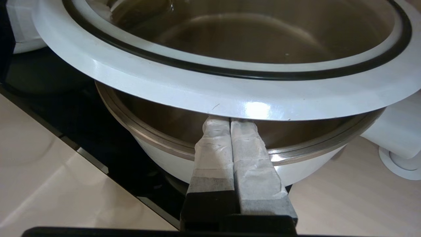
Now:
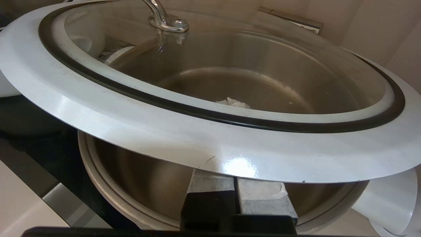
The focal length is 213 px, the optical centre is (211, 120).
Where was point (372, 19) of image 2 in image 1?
out of view
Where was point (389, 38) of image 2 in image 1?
out of view
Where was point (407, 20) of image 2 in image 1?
out of view
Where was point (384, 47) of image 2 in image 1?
out of view
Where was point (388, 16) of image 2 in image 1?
out of view
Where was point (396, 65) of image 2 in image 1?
out of view
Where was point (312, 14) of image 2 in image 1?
out of view
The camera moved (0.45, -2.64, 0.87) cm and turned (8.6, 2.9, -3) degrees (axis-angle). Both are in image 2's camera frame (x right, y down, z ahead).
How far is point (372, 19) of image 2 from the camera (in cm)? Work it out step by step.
In image 1: out of view, so can't triangulate
Depth by eye: about 32.0 cm
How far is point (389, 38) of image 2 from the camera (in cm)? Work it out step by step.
In image 1: out of view, so can't triangulate
Depth by eye: about 32.1 cm
